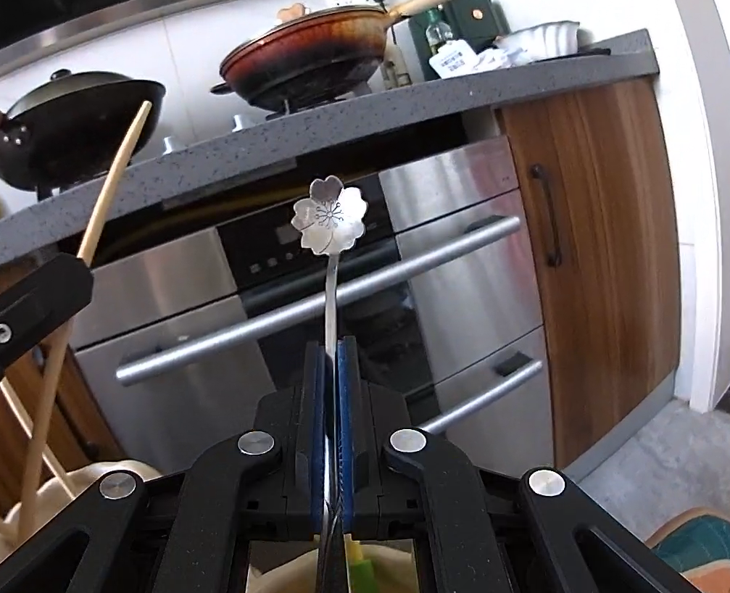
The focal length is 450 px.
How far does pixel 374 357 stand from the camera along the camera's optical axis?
547 millimetres

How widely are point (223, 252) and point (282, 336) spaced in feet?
0.38

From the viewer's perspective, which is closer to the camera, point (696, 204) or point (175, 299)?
point (175, 299)

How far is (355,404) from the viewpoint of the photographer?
0.10m

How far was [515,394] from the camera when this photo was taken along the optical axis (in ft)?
2.15

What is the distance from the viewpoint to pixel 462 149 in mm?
534

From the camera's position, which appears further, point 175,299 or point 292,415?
point 175,299

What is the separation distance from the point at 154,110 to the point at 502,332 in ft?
2.16

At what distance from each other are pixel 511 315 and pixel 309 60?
494 mm

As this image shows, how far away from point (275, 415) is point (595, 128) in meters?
0.72

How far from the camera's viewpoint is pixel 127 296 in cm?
42.2

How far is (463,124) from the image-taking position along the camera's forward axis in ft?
2.08

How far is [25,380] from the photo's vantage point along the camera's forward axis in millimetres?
388

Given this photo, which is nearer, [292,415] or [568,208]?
[292,415]

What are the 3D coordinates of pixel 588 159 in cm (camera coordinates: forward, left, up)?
(62.7, -36.1, 20.7)

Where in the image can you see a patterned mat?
(710, 565)

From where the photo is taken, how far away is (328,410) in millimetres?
105

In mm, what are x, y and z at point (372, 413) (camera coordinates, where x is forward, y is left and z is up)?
(100, -2, -27)
